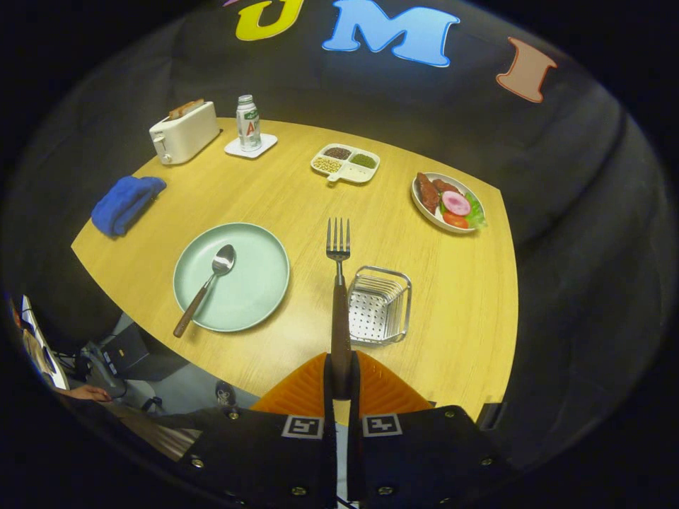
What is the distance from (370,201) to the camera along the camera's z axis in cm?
48.8

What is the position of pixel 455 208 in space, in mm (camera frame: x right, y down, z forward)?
(266, -122, 477)

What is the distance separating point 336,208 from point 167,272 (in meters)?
0.36

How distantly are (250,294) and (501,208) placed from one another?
2.283 feet

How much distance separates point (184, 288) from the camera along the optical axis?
32.7 centimetres

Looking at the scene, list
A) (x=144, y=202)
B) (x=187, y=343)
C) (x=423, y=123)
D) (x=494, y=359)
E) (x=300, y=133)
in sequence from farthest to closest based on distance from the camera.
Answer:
(x=300, y=133), (x=423, y=123), (x=144, y=202), (x=494, y=359), (x=187, y=343)

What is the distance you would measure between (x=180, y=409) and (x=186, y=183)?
1201mm

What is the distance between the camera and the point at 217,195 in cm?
45.9

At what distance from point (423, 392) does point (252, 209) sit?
49.2cm

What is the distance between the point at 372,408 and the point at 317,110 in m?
0.81

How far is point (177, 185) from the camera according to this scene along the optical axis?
47.2cm

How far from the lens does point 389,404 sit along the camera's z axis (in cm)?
7.8

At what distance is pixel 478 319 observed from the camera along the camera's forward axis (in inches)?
14.02

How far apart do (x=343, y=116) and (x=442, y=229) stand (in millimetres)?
499

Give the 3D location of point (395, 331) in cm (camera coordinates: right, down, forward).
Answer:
(7.9, 12.4, 30.7)

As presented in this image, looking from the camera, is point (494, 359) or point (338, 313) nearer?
point (338, 313)

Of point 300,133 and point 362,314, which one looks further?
point 300,133

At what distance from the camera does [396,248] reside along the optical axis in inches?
16.65

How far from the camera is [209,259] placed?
1.194 ft

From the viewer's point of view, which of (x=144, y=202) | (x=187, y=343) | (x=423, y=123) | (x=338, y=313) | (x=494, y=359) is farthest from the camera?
(x=423, y=123)

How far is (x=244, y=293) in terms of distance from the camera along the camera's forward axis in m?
0.34

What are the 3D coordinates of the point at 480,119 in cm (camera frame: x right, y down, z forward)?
(38.4, -43.0, 43.5)

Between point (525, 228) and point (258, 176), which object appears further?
point (525, 228)
